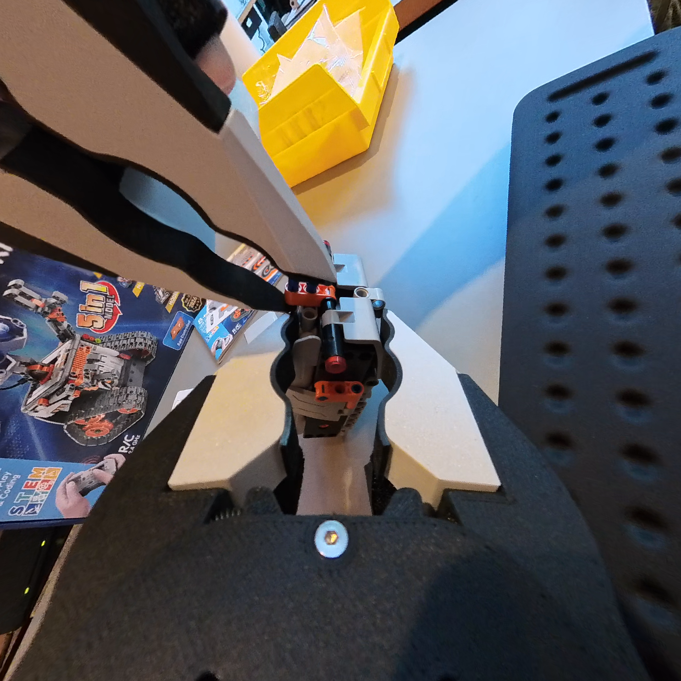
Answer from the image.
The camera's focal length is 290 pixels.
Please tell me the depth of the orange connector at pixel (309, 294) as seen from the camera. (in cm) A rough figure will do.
13 cm.
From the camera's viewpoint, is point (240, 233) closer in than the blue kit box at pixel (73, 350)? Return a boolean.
True
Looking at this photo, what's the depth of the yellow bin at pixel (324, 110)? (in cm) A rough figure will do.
31 cm.
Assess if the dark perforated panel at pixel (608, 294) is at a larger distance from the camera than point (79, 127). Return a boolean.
True
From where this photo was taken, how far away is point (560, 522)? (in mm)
56 mm.
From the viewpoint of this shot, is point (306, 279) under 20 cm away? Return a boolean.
True
